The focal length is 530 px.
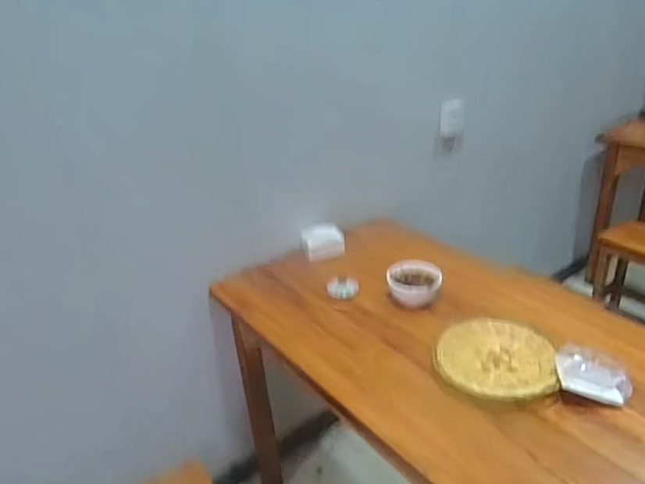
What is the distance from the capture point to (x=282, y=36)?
1396 mm

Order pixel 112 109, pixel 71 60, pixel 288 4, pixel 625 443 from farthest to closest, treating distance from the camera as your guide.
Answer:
pixel 288 4 > pixel 112 109 > pixel 71 60 > pixel 625 443

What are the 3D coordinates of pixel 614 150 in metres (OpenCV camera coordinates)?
(1.244, -0.390, 2.270)

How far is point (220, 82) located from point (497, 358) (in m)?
0.902

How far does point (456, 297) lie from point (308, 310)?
34.0cm

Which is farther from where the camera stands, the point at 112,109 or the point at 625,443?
the point at 112,109

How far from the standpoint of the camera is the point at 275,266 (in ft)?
4.598

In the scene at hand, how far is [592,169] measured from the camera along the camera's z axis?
7.709 feet

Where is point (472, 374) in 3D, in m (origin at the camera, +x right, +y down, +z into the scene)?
(0.276, 0.243, 0.981)

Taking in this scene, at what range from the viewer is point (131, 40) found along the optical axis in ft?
3.689

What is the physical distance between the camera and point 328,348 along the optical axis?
1078 mm

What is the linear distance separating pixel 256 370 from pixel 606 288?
156.1cm

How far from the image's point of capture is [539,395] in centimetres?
91.9

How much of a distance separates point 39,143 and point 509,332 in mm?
979

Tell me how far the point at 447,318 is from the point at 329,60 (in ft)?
2.611

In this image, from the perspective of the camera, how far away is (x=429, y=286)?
1.180 metres

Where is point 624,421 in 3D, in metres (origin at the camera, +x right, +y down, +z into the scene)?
(0.495, 0.294, 0.874)

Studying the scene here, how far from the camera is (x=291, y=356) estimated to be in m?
1.059

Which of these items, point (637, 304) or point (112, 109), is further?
point (637, 304)

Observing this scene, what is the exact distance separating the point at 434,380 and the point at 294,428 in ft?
2.809

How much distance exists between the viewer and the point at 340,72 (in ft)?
4.967

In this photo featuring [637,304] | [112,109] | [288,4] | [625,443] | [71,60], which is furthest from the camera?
[637,304]

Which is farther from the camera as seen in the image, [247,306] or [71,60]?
[247,306]
